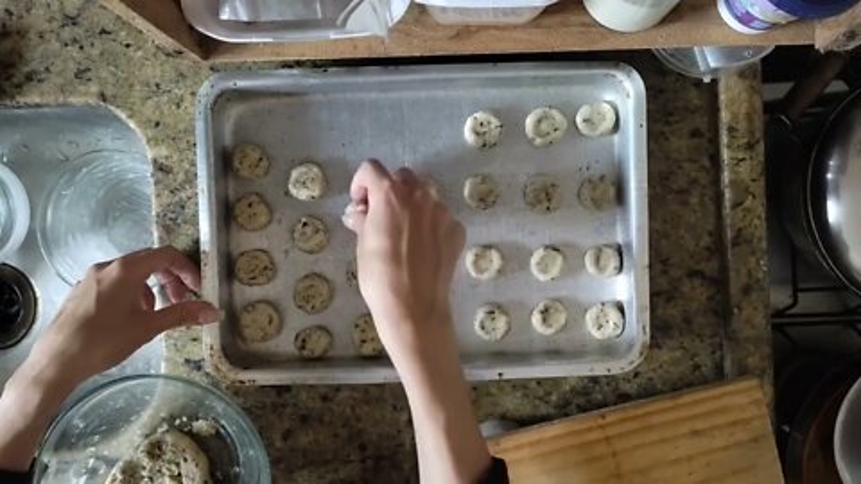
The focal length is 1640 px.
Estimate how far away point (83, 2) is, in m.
1.465
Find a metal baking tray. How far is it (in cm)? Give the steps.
Location: (438, 156)
Edges: (201, 196), (646, 217)
Size in the image = sqrt((646 - 201)^2 + (217 - 196)^2) = 445 px
True size ≈ 39.4 cm
Depth = focal length * true size / size in the image = 1640 * 39.4 / 445 = 145.2 cm
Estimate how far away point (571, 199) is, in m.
1.455
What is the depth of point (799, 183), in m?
1.519
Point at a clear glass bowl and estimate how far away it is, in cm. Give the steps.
Location: (97, 212)
Edges: (51, 266), (144, 156)
Size in the image = sqrt((144 - 51)^2 + (266 - 156)^2) = 144 px
True size ≈ 14.1 cm
Depth = focal length * true size / size in the image = 1640 * 14.1 / 144 = 160.6 cm
